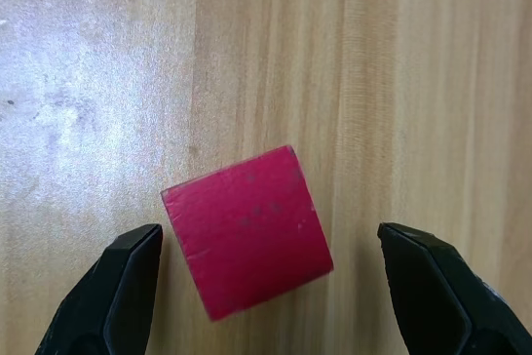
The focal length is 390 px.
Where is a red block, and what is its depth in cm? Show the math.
Position in the image: (246, 222)
Opposite edges: (185, 257), (314, 208)
Size in the image = √((314 − 185)² + (257 − 208)²) = 138 px
Real size ≈ 3.9 cm
Depth = focal length × real size ÷ size in the image = 390 × 3.9 ÷ 138 = 11.0 cm
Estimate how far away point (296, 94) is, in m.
0.147
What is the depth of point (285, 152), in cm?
10.7
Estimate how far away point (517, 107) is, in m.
0.164
